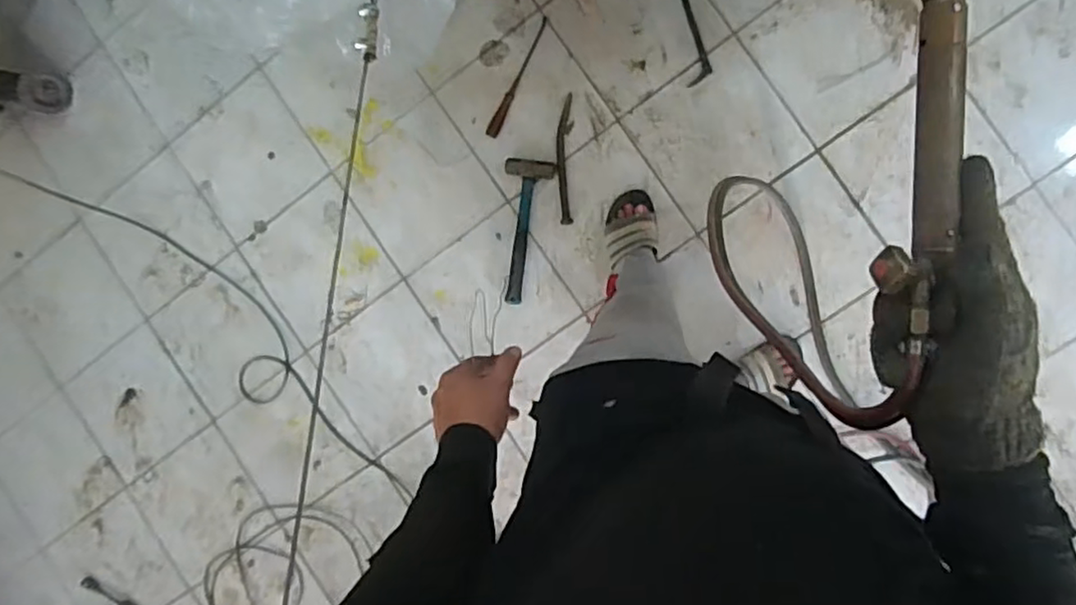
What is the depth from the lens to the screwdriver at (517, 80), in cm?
147.6
